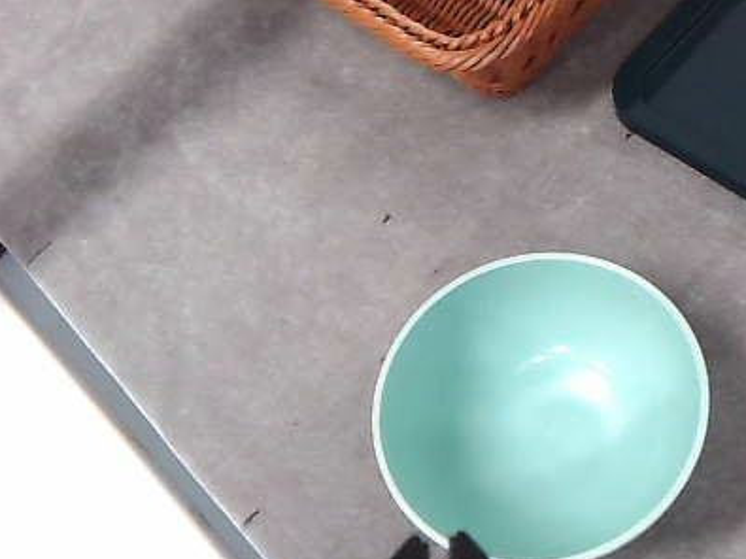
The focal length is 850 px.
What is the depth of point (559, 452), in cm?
34.7
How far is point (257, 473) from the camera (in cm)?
38.6
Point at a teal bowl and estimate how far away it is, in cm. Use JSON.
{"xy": [542, 389], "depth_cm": 35.9}
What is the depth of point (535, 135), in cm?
41.5
